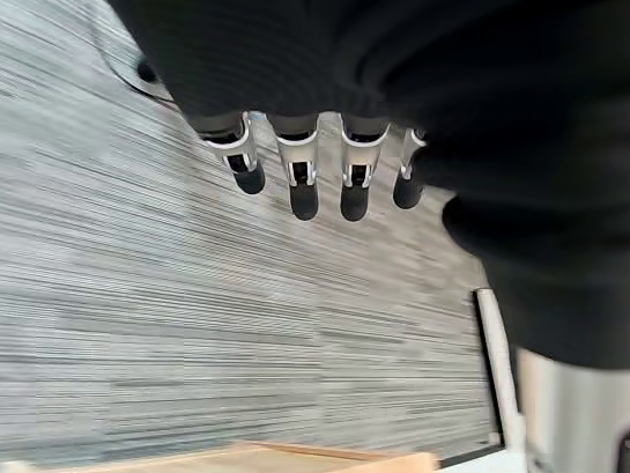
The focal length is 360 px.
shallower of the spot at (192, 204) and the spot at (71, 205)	the spot at (71, 205)
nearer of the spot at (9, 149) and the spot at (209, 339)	the spot at (9, 149)
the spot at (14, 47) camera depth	605 millimetres
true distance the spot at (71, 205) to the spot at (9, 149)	107 millimetres
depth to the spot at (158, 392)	620 millimetres
